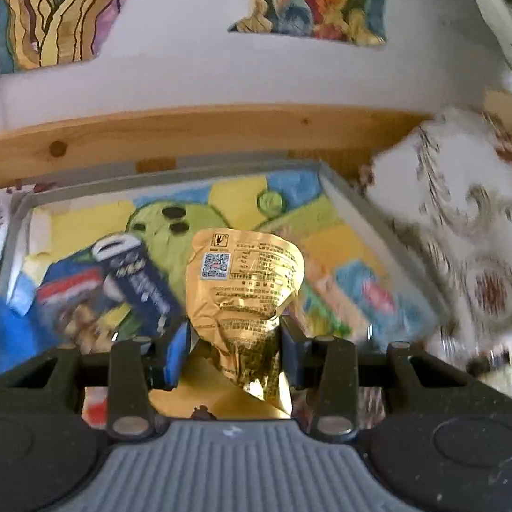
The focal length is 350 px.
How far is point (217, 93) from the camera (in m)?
0.413
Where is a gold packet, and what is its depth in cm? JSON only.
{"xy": [244, 278], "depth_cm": 15.0}
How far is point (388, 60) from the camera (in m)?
0.441
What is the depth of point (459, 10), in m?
0.410
